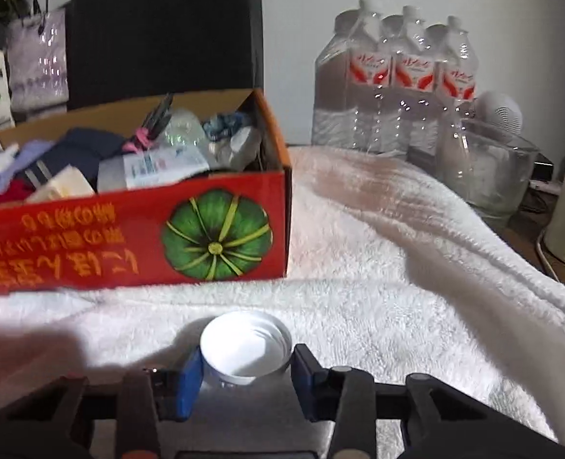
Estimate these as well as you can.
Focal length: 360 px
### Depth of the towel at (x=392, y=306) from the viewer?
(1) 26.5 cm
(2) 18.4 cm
(2) 18.4 cm

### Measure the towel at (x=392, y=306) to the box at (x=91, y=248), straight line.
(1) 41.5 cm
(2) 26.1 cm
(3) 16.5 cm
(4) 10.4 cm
(3) 16.5 cm

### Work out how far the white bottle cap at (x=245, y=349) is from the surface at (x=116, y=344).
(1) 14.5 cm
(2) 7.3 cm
(2) 7.3 cm

